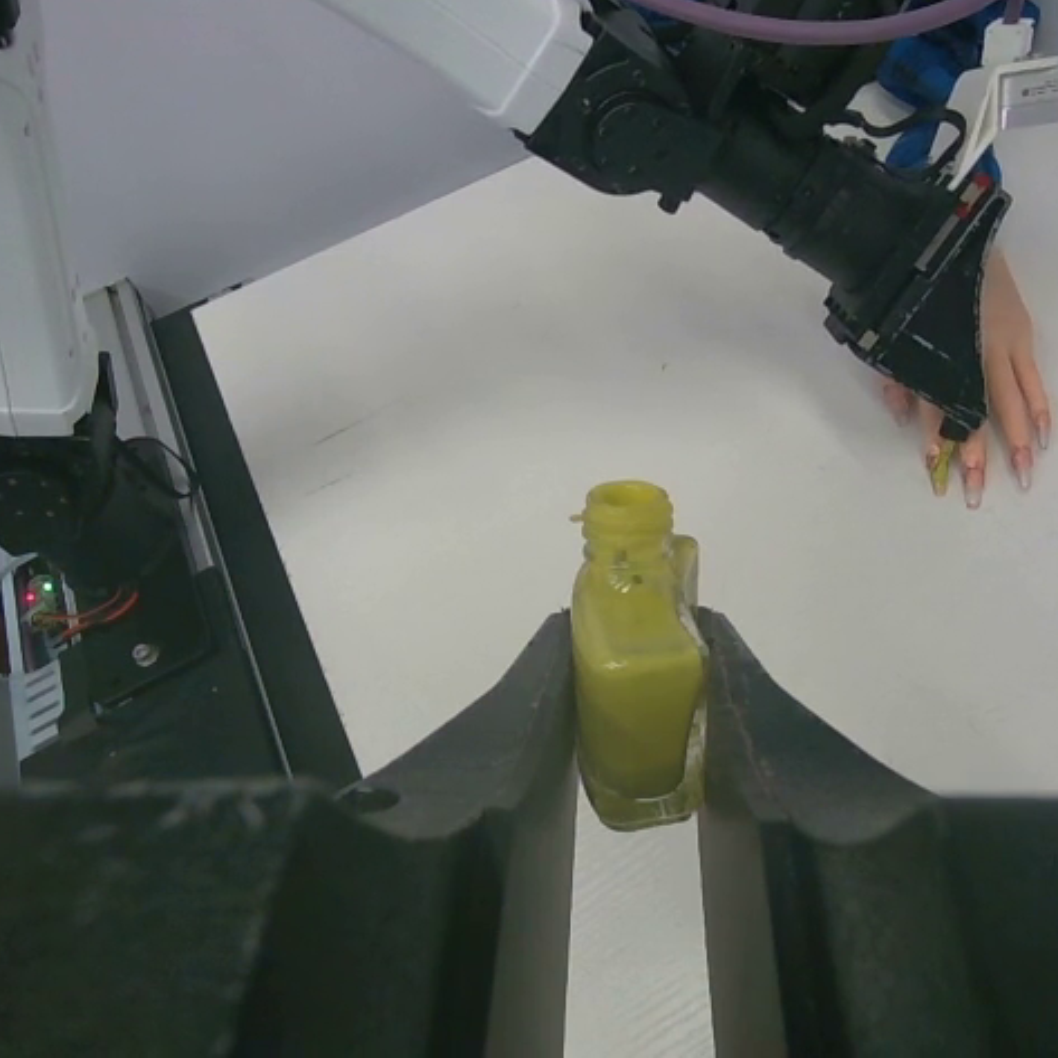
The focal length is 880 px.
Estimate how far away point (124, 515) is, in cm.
50.2
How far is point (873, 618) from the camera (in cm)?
45.6
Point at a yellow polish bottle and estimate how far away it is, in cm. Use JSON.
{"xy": [640, 656], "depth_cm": 11.1}
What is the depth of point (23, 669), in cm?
51.2
